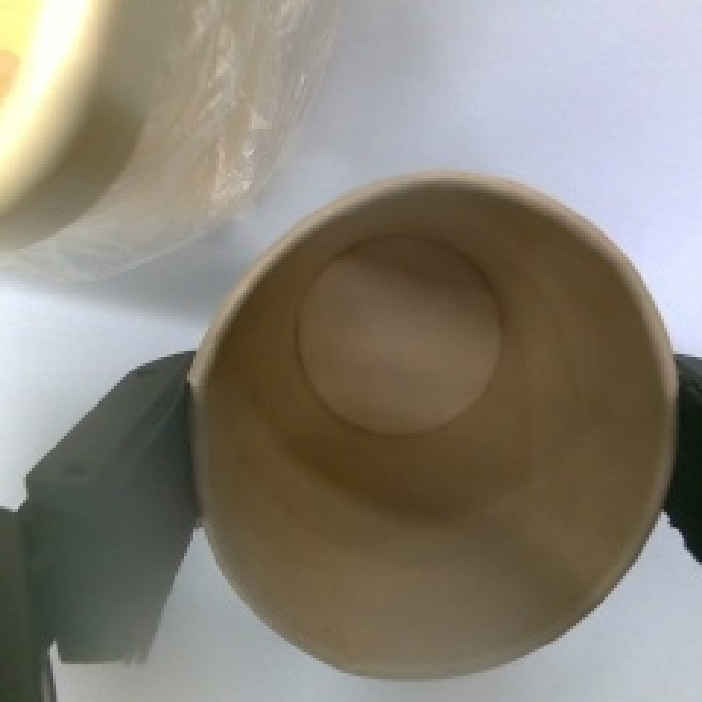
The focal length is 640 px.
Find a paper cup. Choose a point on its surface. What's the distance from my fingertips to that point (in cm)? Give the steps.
Where the fingertips would meet: pixel (420, 387), depth ≈ 11.2 cm
Paper cup: pixel (434, 425), depth ≈ 18.4 cm
Forward = object depth − fingertip depth = 18.4 − 11.2 = 7.2 cm
Right of the fingertips ≈ 1.0 cm
Down from the fingertips ≈ 1.5 cm
Straight-line distance = √(forward² + right² + down²) = √(7.2² + 1.0² + 1.5²) = 7.4 cm
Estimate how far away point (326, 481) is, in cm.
15.5
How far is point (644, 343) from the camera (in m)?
0.091
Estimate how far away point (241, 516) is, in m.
0.100
